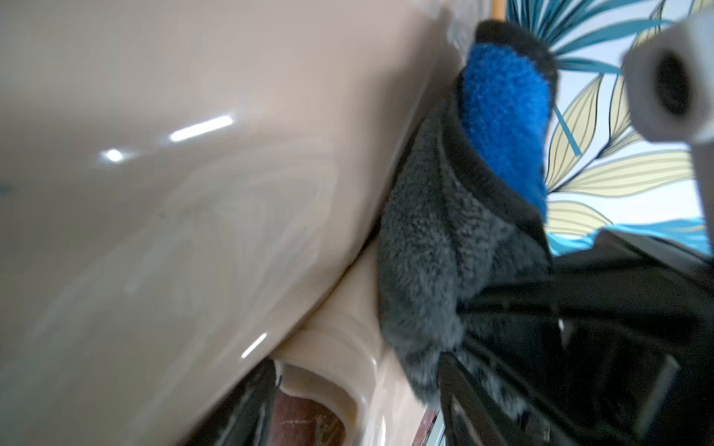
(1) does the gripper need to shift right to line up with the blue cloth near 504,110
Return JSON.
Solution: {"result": true}
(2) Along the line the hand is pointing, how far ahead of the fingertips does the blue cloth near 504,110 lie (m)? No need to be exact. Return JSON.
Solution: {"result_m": 0.03}
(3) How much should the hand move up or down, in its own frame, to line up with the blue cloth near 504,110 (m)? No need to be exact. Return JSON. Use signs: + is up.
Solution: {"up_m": 0.08}
